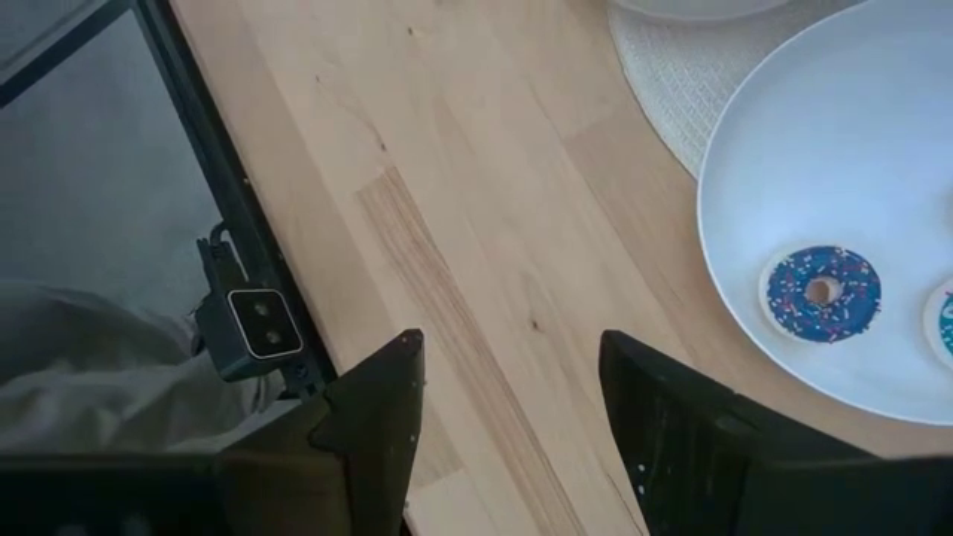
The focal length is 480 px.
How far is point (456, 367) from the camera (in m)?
0.287
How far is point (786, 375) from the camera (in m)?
0.244
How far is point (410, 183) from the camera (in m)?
0.301
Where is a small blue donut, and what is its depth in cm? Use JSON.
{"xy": [836, 320], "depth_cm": 22.1}
